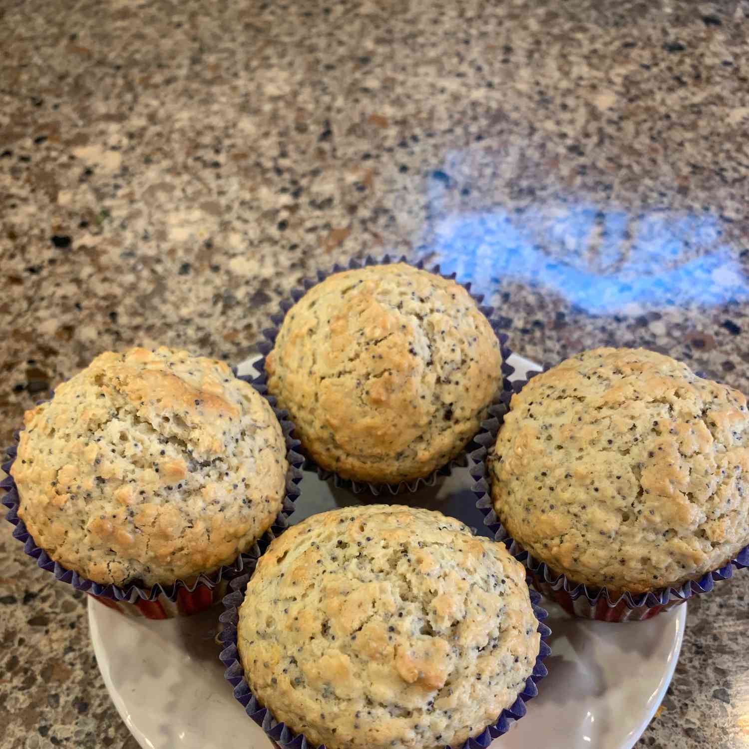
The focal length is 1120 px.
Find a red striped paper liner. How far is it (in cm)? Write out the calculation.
Location: (169, 606)
Edges: (91, 597), (224, 594)
Size in pixels = sqrt((224 - 91)^2 + (597 - 594)^2) = 133 px
True size ≈ 3.5 cm
Depth = focal length * true size / size in pixels = 1120 * 3.5 / 133 = 29.5 cm
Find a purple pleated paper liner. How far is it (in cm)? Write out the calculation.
Location: (469, 446)
Edges: (291, 290), (469, 450)
Size in pixels = sqrt((469 - 291)^2 + (450 - 290)^2) = 239 px
True size ≈ 6.8 cm
Depth = focal length * true size / size in pixels = 1120 * 6.8 / 239 = 31.9 cm
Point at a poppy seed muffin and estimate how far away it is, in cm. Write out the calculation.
Location: (151, 469)
Edges: (18, 489), (283, 446)
Size in pixels = sqrt((283 - 18)^2 + (489 - 446)^2) = 268 px
True size ≈ 6.7 cm
Depth = focal length * true size / size in pixels = 1120 * 6.7 / 268 = 28.0 cm
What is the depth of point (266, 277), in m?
0.408
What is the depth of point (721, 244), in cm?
41.7
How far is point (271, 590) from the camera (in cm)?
26.5
